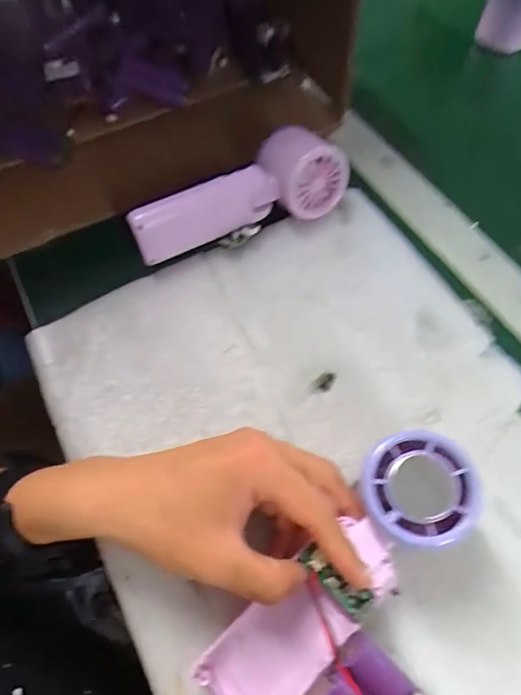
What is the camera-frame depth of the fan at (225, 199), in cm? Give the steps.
Opposite edges: (141, 254), (344, 153)
Real size across the view: about 17.2 cm
Size in the image = sqrt((344 - 141)^2 + (254 - 153)^2) = 227 px
Focal length: about 470 px
Depth = focal length * real size / size in the image = 470 * 17.2 / 227 = 35.6 cm
